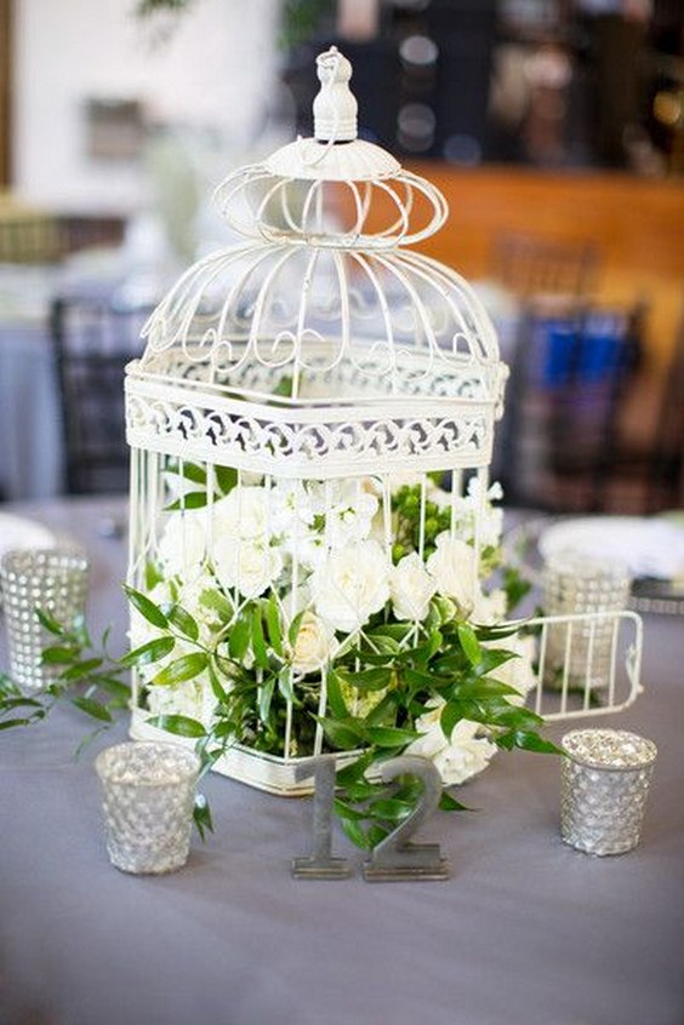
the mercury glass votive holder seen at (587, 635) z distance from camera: 1704 mm
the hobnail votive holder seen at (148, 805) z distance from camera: 1353 mm
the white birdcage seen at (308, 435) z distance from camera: 1429 mm
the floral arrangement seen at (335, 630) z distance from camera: 1469 mm
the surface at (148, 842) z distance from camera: 1364 mm
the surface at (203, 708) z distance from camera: 1503 mm
